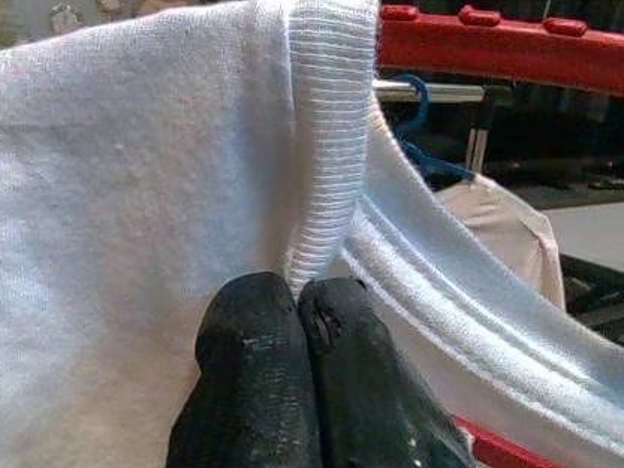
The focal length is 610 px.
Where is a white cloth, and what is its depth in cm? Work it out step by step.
Pixel: (502, 220)
Edges: (464, 181), (561, 276)
Apparent size = √((561 − 464)² + (276 − 181)²) = 136 px
Physical size ≈ 15.9 cm
Depth = focal length × physical size / apparent size = 610 × 15.9 / 136 = 71.3 cm
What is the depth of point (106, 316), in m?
0.116
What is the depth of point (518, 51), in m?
0.094
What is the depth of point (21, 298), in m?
0.118
